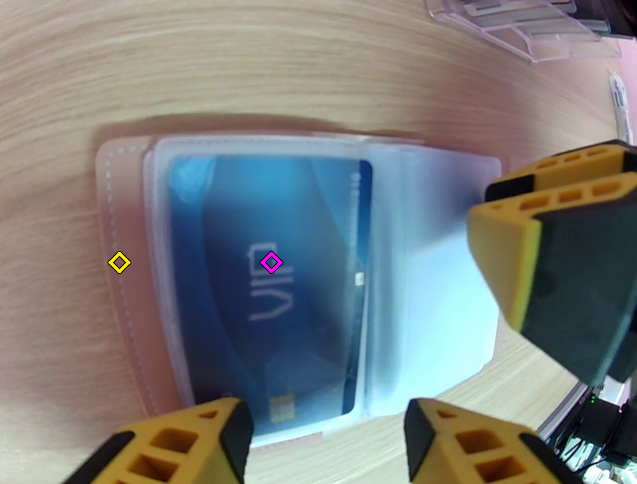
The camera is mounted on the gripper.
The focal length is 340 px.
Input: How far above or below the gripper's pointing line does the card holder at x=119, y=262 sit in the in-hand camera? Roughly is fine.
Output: 46 mm up
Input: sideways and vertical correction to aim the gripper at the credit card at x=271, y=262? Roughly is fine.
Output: 15 mm left and 42 mm up
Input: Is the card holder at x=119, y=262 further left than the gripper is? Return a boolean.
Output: true
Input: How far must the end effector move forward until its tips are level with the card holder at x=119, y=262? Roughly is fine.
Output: about 9 mm
